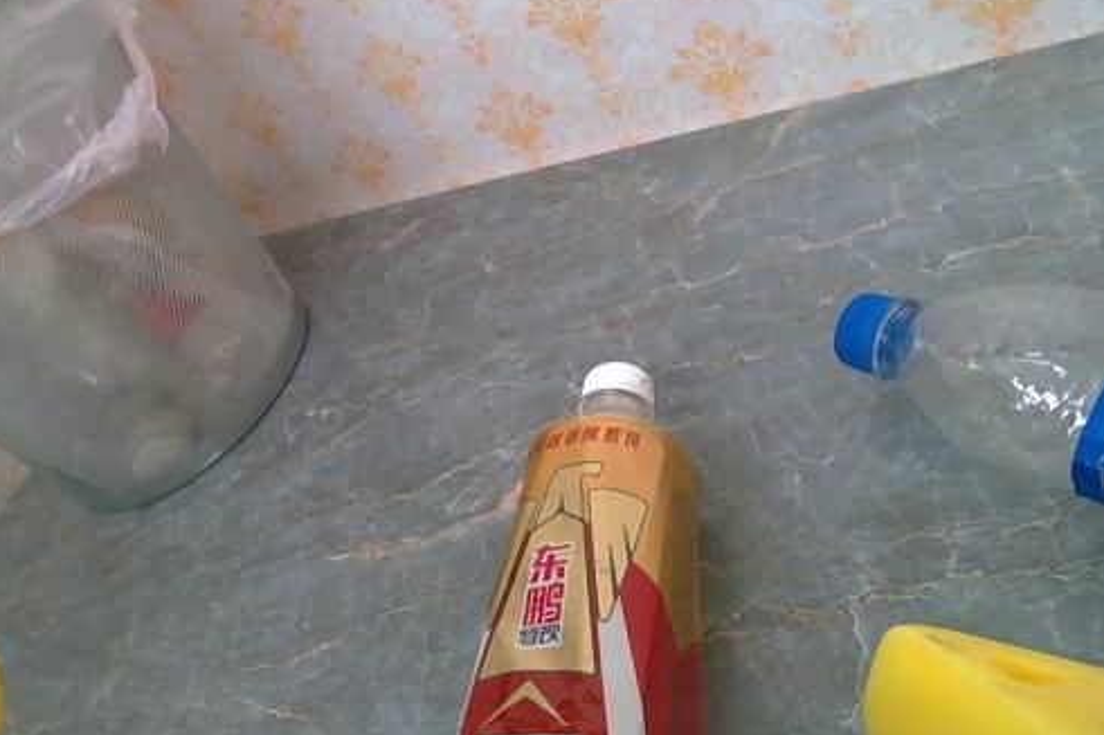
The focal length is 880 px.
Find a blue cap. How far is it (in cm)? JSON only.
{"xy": [866, 311], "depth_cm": 32.2}
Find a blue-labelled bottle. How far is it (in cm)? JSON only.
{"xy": [1021, 371], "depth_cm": 26.8}
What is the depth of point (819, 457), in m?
0.340
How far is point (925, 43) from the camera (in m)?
0.469
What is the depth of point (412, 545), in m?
0.418
